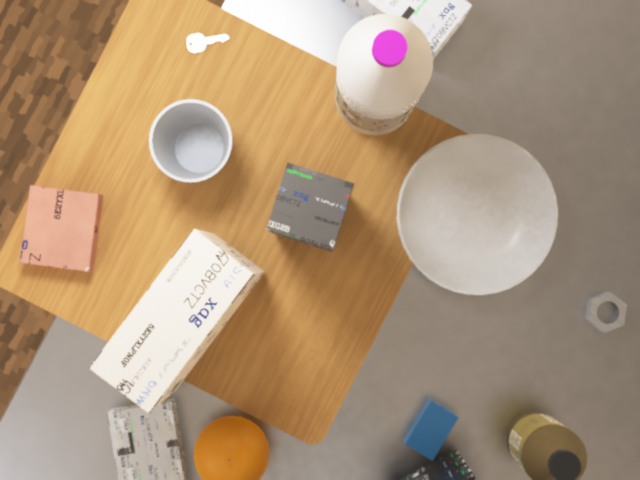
Find the distance between the nut at <617, 317> and the block at <430, 429>. -> approx 0.8 feet
How much distance separates the camera from the bottle at <546, 448>? -> 4.0 feet, roughly.
How far off is the bowl at <477, 214> from the bottle at <546, 448>? -> About 0.9 feet apart.
How far is the bowl at <477, 214> from where the picture was taken? -> Its depth is about 4.4 feet.
Tell me how far into the scene the block at <430, 429> sits, measured from the camera. -> 4.3 feet, roughly.
Distance of the nut at <617, 317> from the lens? -> 4.4 feet, roughly.
Is the surface at <16, 198> further back in the scene than the surface at <364, 361>? (yes/no) -> Yes
